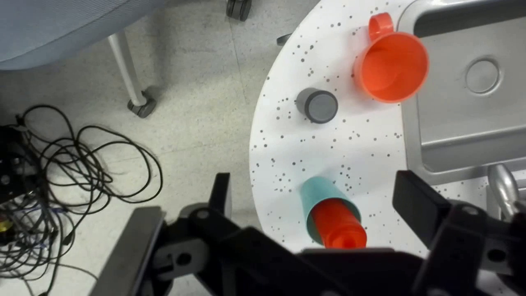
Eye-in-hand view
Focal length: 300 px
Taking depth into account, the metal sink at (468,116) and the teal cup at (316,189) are 8.9 inches apart.
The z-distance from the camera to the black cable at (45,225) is 37.0 inches.
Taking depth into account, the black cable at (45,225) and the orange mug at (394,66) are 42.6 inches apart.
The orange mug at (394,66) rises 1.6 inches from the work surface.
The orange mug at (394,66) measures 2.4 inches across.
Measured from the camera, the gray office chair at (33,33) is 14.7 inches away.
